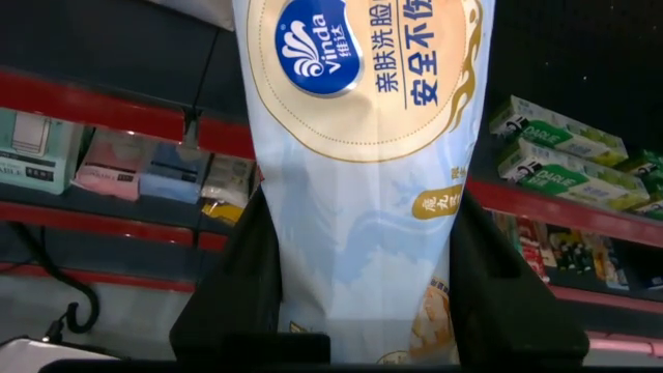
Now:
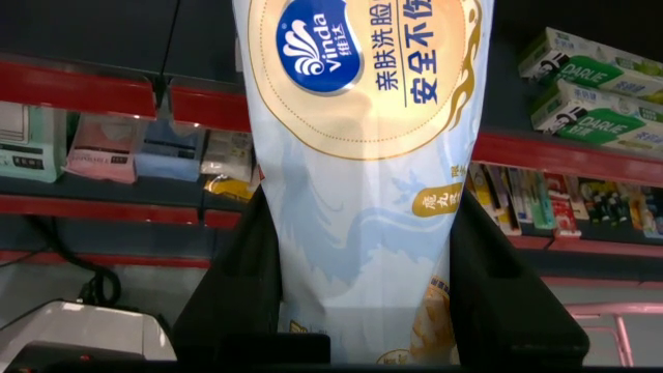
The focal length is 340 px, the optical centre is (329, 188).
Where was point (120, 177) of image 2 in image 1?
[124, 194]
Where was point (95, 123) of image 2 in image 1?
[107, 143]
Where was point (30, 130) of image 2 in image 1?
[47, 144]
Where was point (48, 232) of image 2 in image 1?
[37, 245]
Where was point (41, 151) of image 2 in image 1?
[54, 165]
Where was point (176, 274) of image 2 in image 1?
[159, 296]
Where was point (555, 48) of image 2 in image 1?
[518, 112]
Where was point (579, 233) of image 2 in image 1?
[547, 279]
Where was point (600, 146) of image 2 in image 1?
[555, 196]
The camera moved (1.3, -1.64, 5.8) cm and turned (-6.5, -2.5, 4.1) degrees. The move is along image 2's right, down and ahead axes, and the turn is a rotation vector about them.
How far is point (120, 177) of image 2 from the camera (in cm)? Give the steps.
In image 1: (124, 194)
Lens distortion: small
Corrected for the turn = (124, 194) rotated by (6.5, 2.5, -4.1) degrees = (143, 170)
Disparity in x = 143 - 120 = 23 px
Pixels from centre = 143 - 329 = -186 px
Depth = (focal length × move right - pixels from centre × move ahead) / disparity = (340 × 1.3 - (-186) × 5.8) / 23 = (442 - (-1078.8)) / 23 = 1520.8 / 23 = 66.1 cm
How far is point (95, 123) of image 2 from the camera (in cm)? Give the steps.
In image 1: (107, 143)
Lens distortion: small
Corrected for the turn = (107, 143) rotated by (6.5, 2.5, -4.1) degrees = (120, 120)
Disparity in x = 120 - 95 = 25 px
Pixels from centre = 120 - 329 = -209 px
Depth = (focal length × move right - pixels from centre × move ahead) / disparity = (340 × 1.3 - (-209) × 5.8) / 25 = (442 - (-1212.2)) / 25 = 1654.2 / 25 = 66.2 cm
